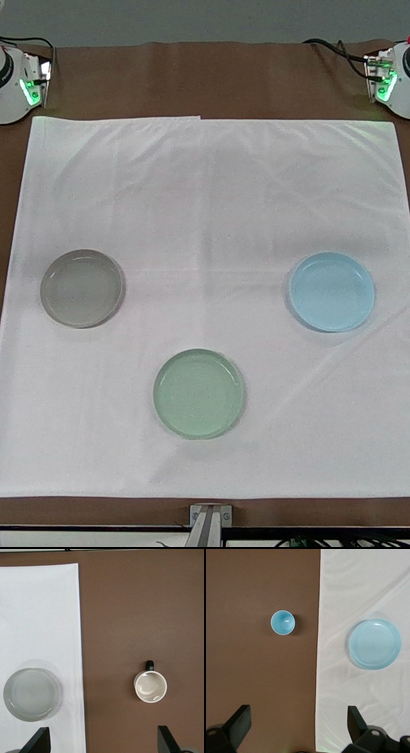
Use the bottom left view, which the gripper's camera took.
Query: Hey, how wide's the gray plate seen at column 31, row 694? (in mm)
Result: 186mm.
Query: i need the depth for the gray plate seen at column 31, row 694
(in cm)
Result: 62.6cm.
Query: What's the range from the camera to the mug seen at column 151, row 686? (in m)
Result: 0.620m.
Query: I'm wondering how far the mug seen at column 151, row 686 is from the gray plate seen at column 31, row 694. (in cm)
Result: 41.2cm.
